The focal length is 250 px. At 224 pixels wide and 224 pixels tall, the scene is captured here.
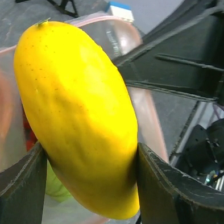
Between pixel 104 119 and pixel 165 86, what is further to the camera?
pixel 165 86

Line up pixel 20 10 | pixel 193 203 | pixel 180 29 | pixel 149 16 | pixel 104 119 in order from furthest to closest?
pixel 149 16 → pixel 20 10 → pixel 180 29 → pixel 104 119 → pixel 193 203

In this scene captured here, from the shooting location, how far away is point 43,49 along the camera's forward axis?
0.339 ft

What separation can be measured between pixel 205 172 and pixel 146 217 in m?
0.432

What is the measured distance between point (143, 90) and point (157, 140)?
0.127 feet

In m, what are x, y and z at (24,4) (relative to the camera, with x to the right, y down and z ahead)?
(-0.205, -0.251, 0.564)

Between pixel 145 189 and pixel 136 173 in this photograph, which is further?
pixel 136 173

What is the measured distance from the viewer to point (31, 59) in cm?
10.4

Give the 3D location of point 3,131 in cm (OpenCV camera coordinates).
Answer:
(-10.3, 1.8, 22.6)

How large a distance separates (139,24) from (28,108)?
69.5cm

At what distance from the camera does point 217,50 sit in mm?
179

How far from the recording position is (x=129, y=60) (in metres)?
0.168

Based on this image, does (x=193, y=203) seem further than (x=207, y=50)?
No

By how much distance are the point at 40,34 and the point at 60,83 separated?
0.98 inches

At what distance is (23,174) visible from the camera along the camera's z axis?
9.4 cm

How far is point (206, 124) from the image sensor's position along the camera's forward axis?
0.626 metres

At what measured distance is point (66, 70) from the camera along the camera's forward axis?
0.333ft

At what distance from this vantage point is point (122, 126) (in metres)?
0.114

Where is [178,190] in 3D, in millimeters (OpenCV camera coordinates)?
(22, 25, 81)

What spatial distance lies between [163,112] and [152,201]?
0.495 metres

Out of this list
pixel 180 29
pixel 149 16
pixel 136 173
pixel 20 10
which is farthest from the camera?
pixel 149 16

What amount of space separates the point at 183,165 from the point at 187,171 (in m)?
0.015

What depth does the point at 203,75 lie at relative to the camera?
186 millimetres
